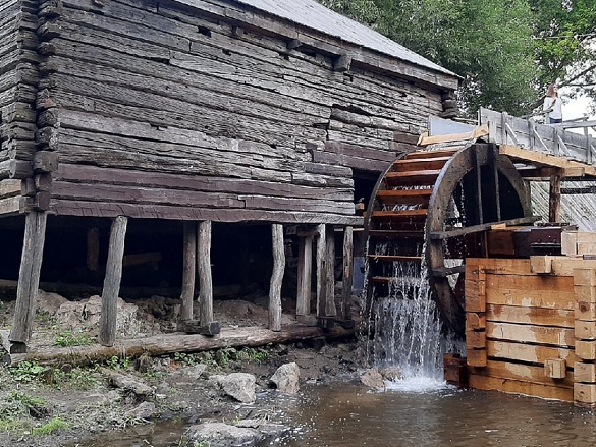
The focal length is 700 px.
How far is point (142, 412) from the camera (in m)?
6.051
